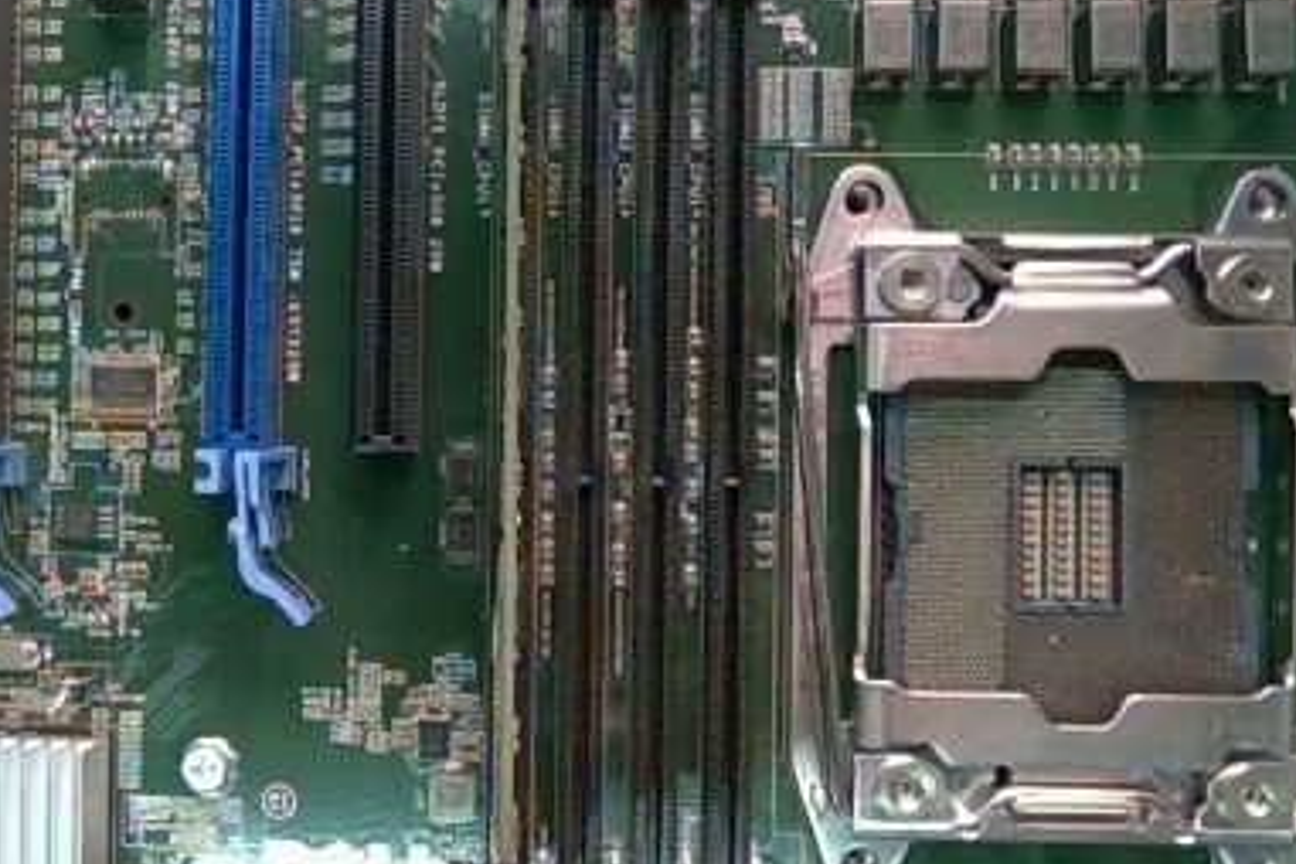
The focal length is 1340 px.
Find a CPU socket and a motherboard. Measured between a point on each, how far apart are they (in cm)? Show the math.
CPU socket: at (1080, 603), depth: about 18.7 cm
Motherboard: at (423, 226), depth: about 19.7 cm
Difference across the image: about 10.7 cm
Depth difference = 19.7 - 18.7 = 1.0 cm
Total distance = sqrt(difference across the image^2 + depth difference^2) = sqrt(10.7^2 + 1.0^2) = 10.7 cm
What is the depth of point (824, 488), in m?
0.189
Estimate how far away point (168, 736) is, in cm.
19.7
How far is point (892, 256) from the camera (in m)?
0.187
